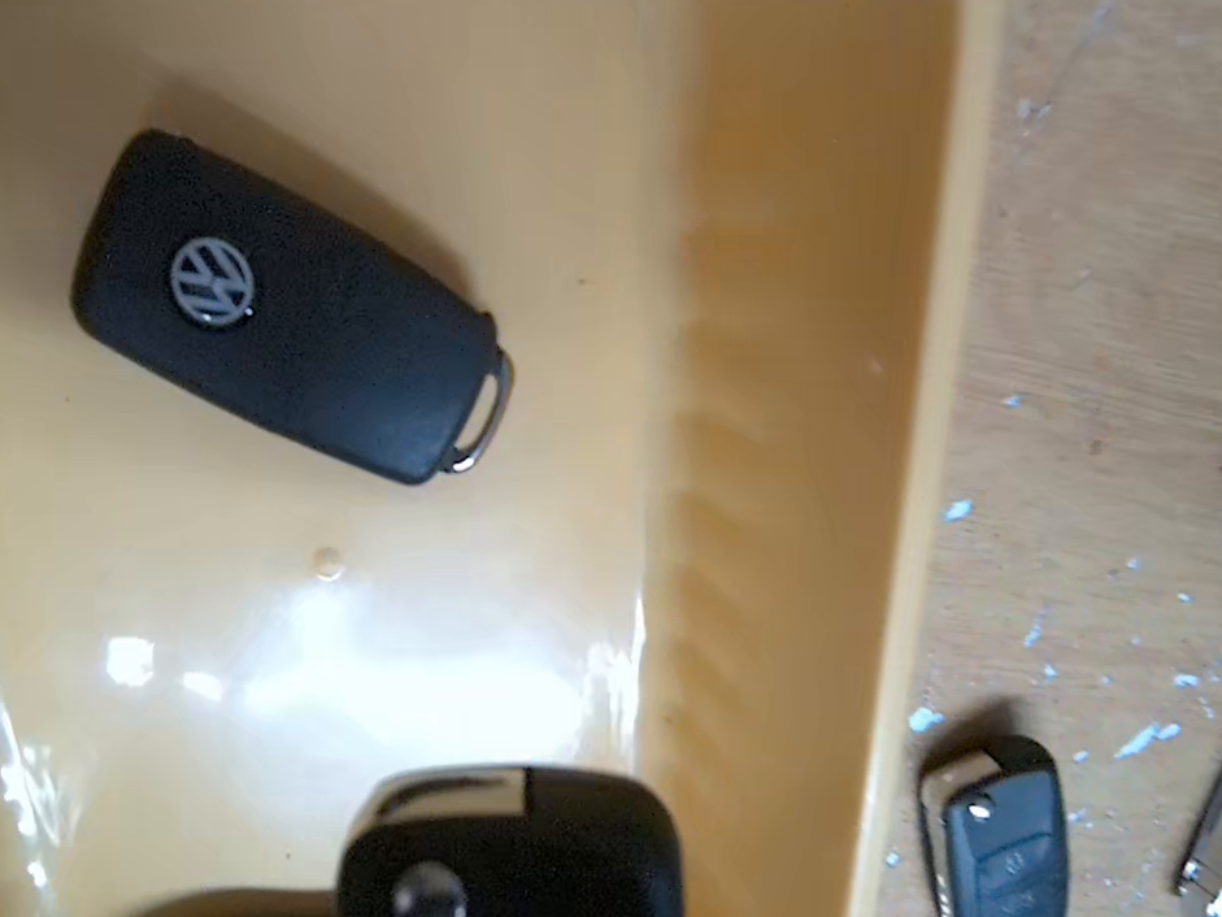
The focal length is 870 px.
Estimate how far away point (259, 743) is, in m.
0.184
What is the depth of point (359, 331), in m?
0.140
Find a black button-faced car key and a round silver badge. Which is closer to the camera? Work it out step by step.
Black button-faced car key: pixel (994, 820), depth ≈ 22.3 cm
Round silver badge: pixel (205, 273), depth ≈ 13.4 cm
Depths: 13.4 < 22.3
Closer: round silver badge
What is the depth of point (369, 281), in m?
0.138
